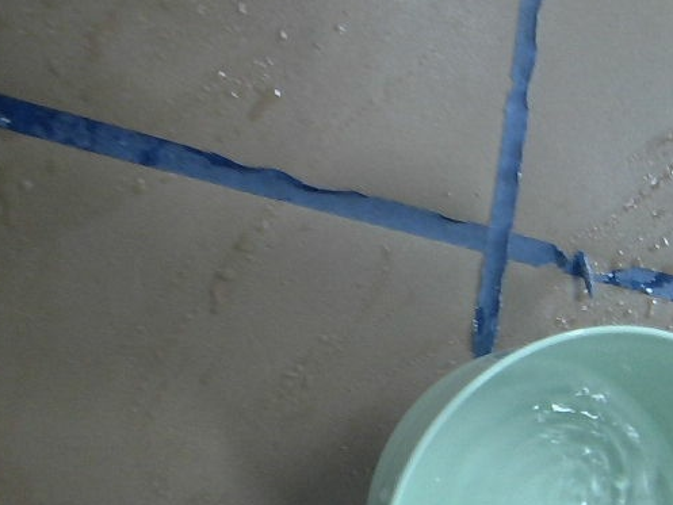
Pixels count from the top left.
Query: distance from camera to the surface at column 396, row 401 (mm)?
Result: 217 millimeters
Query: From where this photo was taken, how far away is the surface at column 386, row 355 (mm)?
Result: 217 millimeters
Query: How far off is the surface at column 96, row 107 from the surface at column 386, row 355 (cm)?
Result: 12.4 centimeters
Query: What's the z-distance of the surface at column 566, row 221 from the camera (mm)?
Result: 240 millimeters
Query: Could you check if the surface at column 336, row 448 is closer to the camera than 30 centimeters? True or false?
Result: True
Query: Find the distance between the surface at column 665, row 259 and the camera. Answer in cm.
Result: 25.1 centimeters
